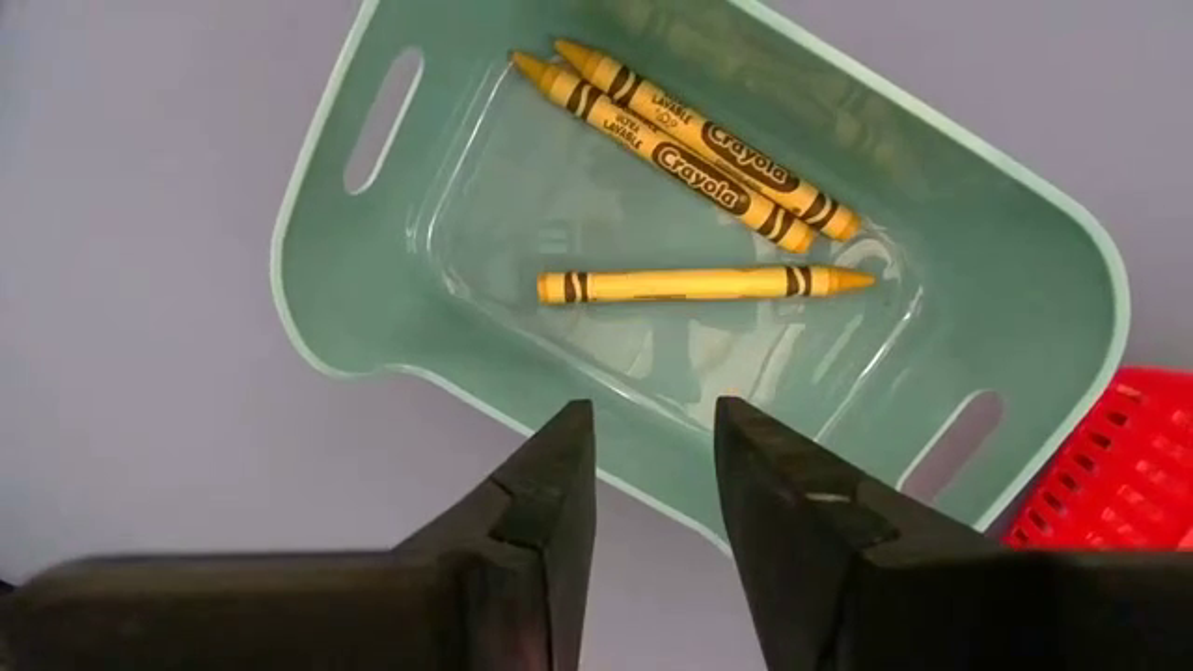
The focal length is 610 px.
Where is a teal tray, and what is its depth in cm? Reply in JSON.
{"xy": [336, 205], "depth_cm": 13.2}
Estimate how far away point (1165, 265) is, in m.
0.16
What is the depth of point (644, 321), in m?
0.18
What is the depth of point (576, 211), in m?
0.17
